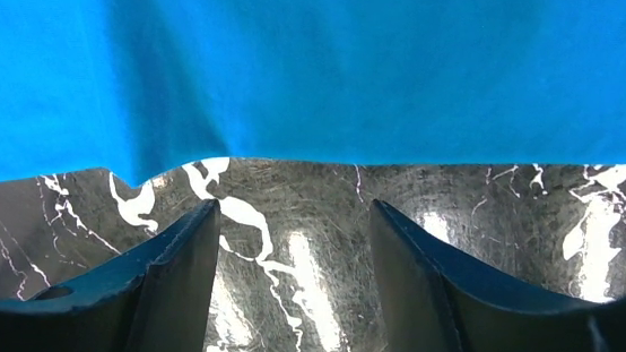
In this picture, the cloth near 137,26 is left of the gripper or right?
Hmm, left.
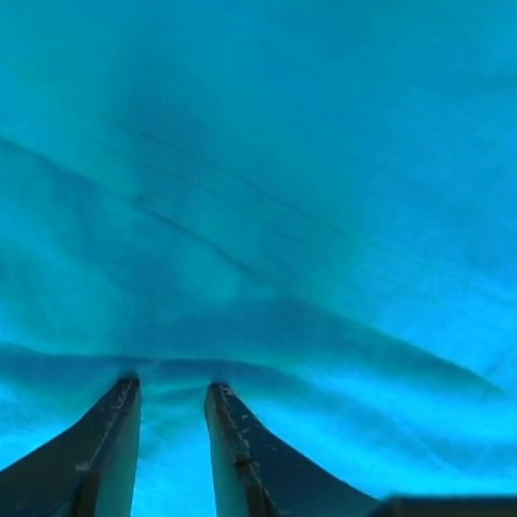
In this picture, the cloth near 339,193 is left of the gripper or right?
Hmm, right.
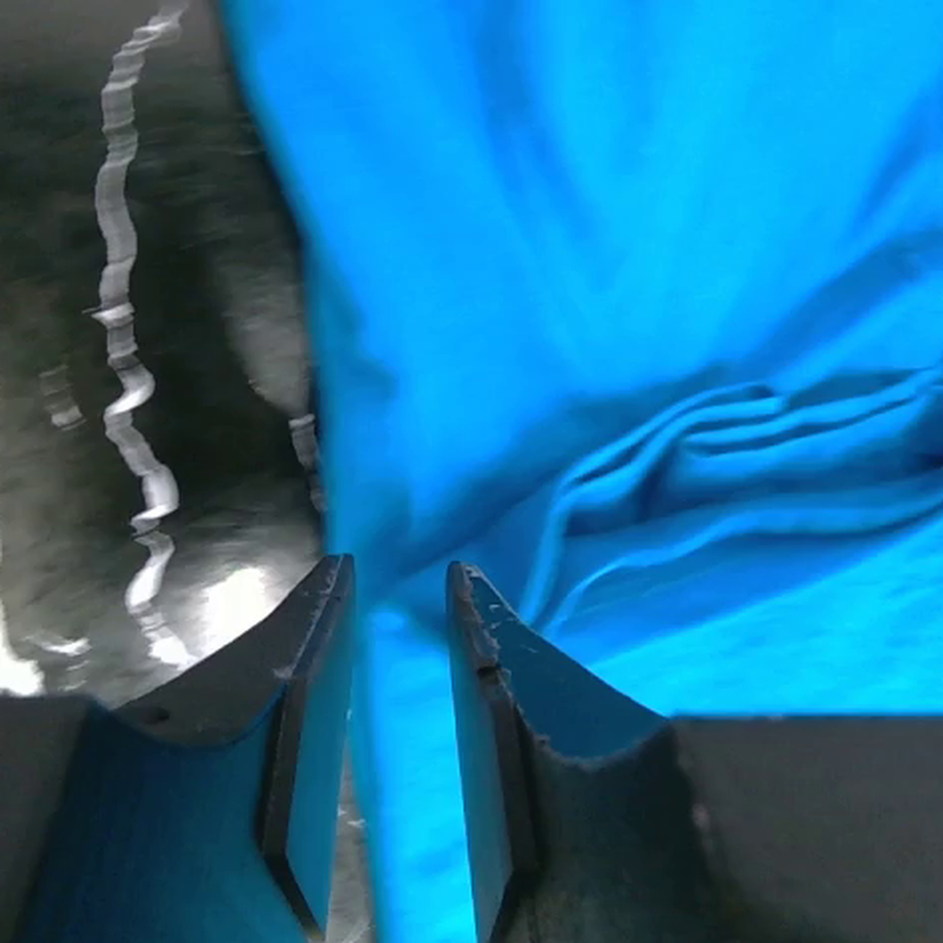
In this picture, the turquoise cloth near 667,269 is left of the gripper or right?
Hmm, right.
